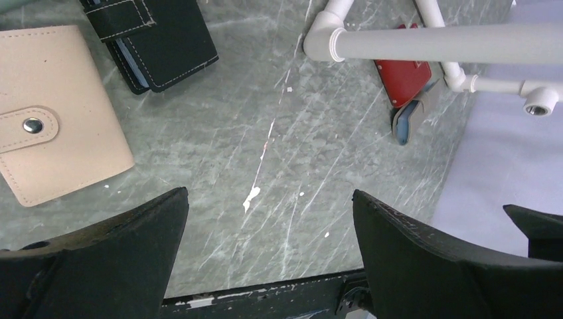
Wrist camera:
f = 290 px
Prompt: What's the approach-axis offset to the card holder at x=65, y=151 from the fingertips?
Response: I'd say 4.5 centimeters.

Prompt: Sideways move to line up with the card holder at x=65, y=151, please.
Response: Roughly 14.1 centimeters to the left.

